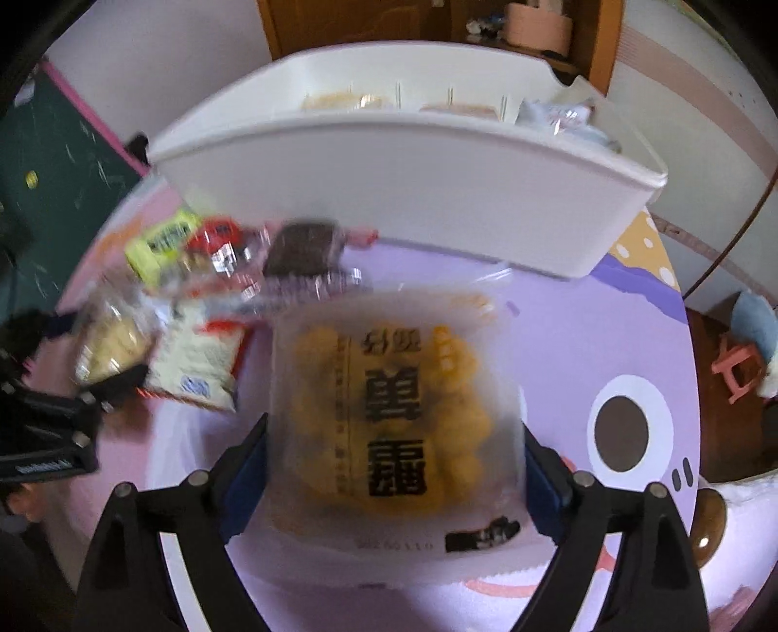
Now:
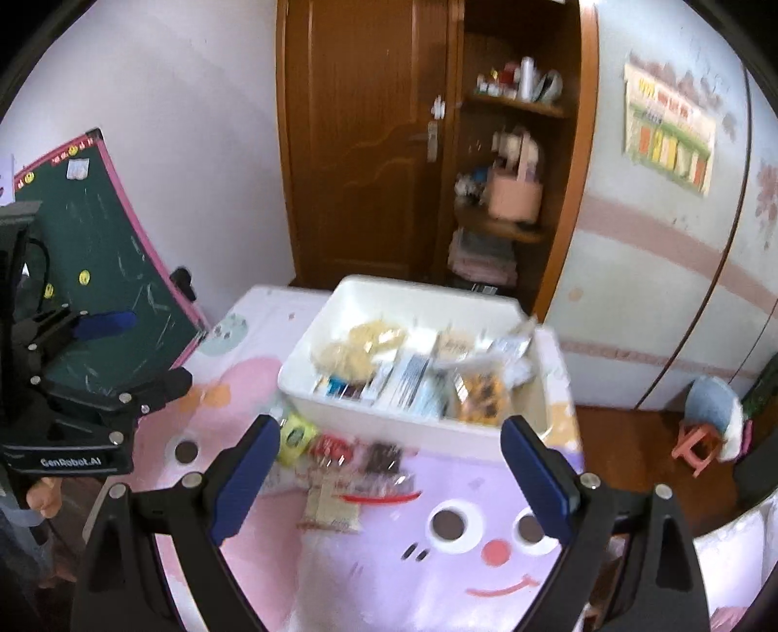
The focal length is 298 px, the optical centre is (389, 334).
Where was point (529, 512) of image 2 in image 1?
[621, 389]
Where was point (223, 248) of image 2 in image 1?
hidden
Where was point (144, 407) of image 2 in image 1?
on the gripper
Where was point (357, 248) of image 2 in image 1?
hidden
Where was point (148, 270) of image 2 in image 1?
[100, 148]
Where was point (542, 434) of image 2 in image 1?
[657, 177]
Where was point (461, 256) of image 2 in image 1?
hidden
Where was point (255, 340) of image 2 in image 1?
hidden
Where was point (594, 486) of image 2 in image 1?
on the gripper
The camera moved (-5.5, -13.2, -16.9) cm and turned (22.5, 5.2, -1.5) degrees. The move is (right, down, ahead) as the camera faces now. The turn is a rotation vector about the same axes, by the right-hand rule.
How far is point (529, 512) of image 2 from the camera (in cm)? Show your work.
In image 1: (621, 389)
Lens distortion: too large to triangulate
Estimated depth ≈ 27.7 cm
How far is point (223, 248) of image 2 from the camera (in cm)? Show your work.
In image 1: hidden, so can't triangulate
Estimated depth ≈ 110.1 cm
